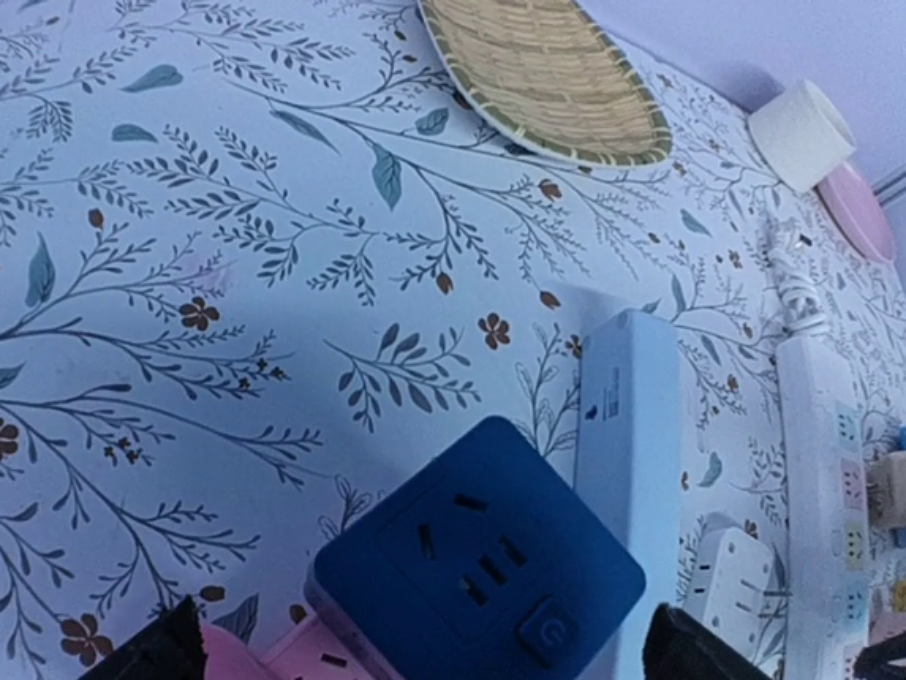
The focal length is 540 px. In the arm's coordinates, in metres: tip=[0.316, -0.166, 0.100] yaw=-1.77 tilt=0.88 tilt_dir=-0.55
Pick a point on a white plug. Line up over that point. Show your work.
White plug: at (731, 578)
Going straight down, the gripper lands at: (411, 641)
Gap right in the picture ≈ 0.202 m
Gap up in the picture ≈ -0.002 m
Picture right, in the arm's axes = (cos(yaw), sin(yaw)) = (cos(-1.77), sin(-1.77)) = (-0.198, -0.980)
Picture up, in the arm's axes = (-sin(yaw), cos(yaw)) = (0.980, -0.198)
Move = gap right × picture right + gap up × picture up = 0.202 × (-0.198, -0.980) + (-0.002) × (0.980, -0.198) = (-0.042, -0.198) m
Target = tip + move = (0.316, -0.166) + (-0.042, -0.198) = (0.274, -0.364) m
Distance to move = √((-0.042)² + (-0.198)²) = 0.202 m
Lined up to begin with (within 0.02 m)? 0.202 ≥ 0.02, so no
